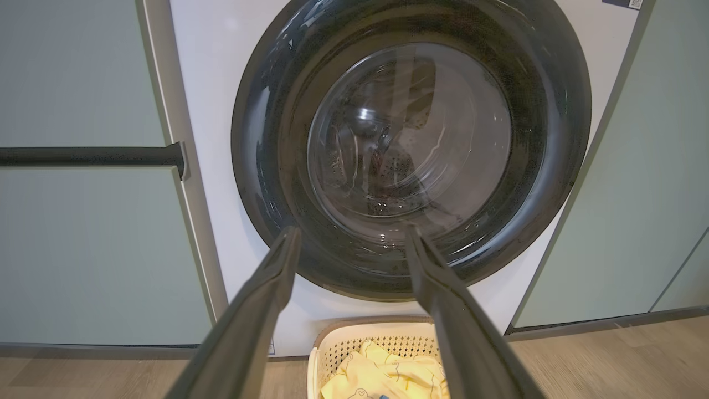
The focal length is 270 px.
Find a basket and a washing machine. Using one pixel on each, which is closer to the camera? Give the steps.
Basket: pixel (402, 333), depth ≈ 54.9 cm
Washing machine: pixel (392, 114), depth ≈ 38.7 cm
Comparison: 38.7 < 54.9
Answer: washing machine
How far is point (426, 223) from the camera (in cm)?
46.7
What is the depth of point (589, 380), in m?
0.58
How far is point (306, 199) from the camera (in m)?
0.41
